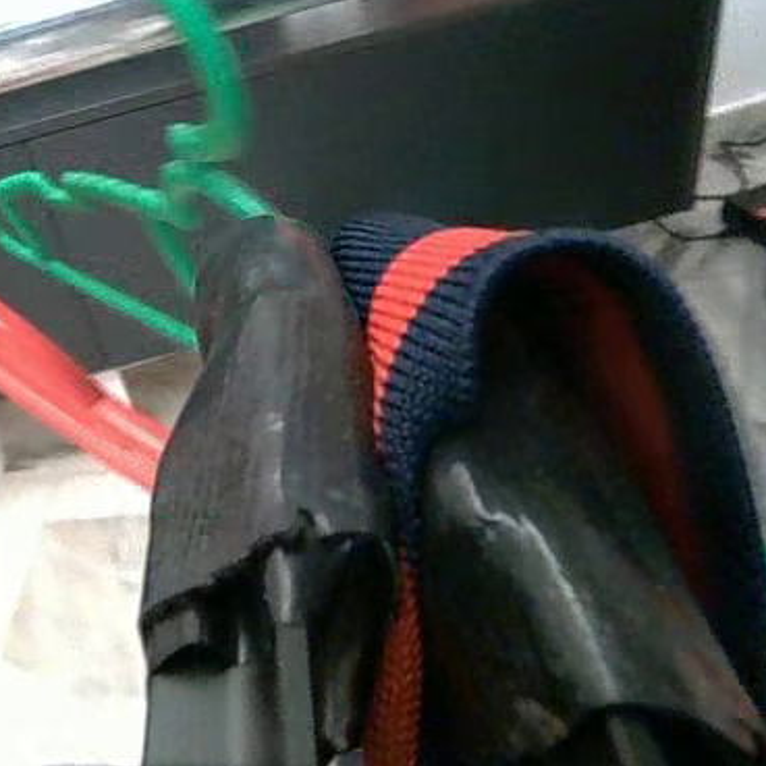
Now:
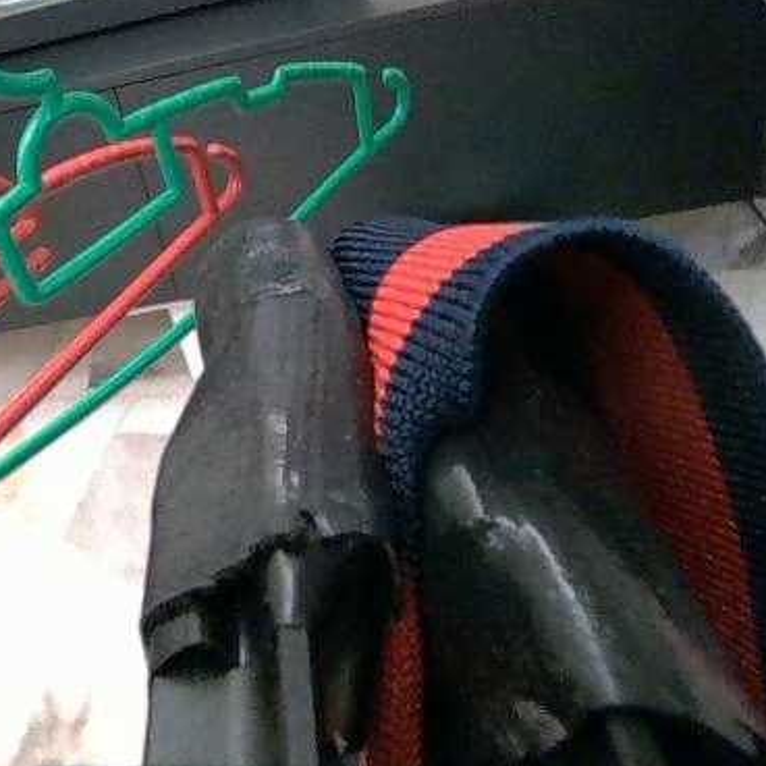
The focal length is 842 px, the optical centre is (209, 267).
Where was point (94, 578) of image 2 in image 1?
[40, 699]
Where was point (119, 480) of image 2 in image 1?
[57, 580]
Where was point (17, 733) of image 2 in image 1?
out of view
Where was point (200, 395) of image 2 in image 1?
on the gripper
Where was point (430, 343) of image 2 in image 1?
on the gripper
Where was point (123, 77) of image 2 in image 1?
[29, 134]
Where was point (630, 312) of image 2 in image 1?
on the gripper
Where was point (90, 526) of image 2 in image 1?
[27, 637]
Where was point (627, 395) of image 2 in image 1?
on the gripper
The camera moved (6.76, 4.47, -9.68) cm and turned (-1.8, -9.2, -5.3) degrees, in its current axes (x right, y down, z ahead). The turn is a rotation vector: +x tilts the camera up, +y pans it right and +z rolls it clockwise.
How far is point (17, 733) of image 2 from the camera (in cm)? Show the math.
Match in image 1: out of view, so can't triangulate
Depth ~ 91.1 cm
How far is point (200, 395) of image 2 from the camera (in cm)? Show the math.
Match in image 1: it moves with the camera, so can't triangulate
Depth ~ 6.8 cm
